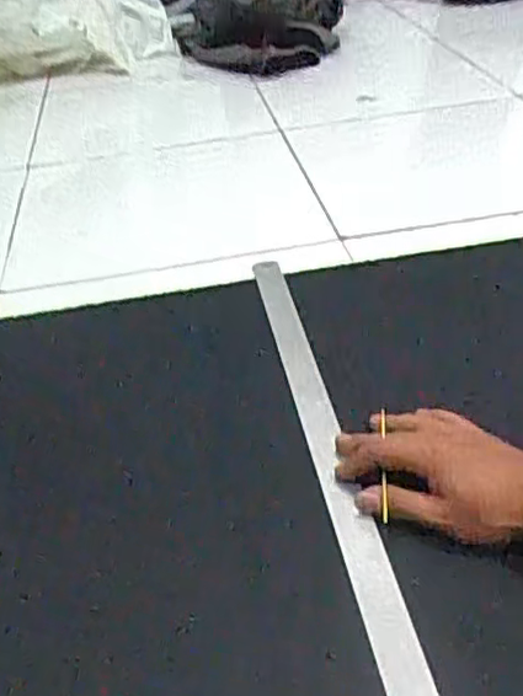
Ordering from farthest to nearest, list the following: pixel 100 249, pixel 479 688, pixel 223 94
pixel 100 249 → pixel 223 94 → pixel 479 688

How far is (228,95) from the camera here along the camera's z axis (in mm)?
1365

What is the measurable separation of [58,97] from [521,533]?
3.978 ft

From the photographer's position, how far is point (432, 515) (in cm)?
52.6

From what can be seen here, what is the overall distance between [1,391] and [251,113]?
2.554 feet

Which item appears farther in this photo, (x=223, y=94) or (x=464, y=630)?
(x=223, y=94)

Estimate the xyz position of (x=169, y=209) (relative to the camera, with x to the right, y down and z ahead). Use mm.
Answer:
(-172, -259, 1437)

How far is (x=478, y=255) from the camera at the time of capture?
2.849 ft

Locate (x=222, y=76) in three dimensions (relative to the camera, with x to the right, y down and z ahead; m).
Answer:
(-0.074, -0.513, 1.454)

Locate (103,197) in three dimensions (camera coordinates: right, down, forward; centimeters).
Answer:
(-29.4, -28.2, 143.9)

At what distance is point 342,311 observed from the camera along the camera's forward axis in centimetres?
89.8

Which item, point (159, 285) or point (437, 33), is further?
point (437, 33)

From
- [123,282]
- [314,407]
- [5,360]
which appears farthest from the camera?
[123,282]

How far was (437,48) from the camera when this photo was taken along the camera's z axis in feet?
5.391

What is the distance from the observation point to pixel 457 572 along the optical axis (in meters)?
0.501

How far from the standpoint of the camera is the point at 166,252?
5.009 ft

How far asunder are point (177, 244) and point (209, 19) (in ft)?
2.105

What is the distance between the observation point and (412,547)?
0.517 meters

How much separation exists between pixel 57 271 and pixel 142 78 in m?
0.421

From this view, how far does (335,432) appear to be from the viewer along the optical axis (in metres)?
0.612

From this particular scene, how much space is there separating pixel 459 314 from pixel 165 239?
2.477 feet

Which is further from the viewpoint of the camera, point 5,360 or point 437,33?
point 437,33

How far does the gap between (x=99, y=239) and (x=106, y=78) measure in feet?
1.019
